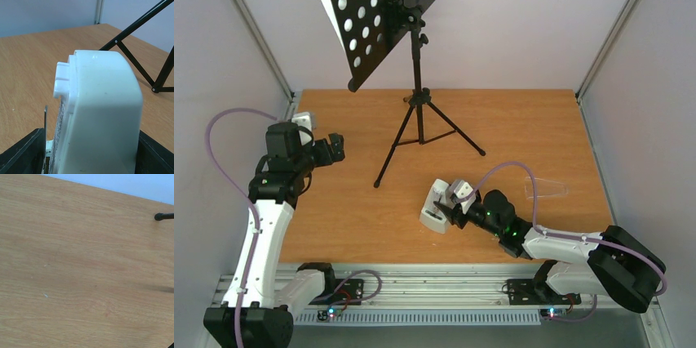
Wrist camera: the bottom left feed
The camera sees the spot at pixel 142,274 at a depth of 45 cm.
Along the optical axis, the spot at pixel 160,220 is offset behind the spot at pixel 111,276 by 10 cm.
The distance from the camera to the spot at pixel 83,229 is 48 cm.
The z-distance from the camera to the spot at pixel 1,316 is 36 cm.
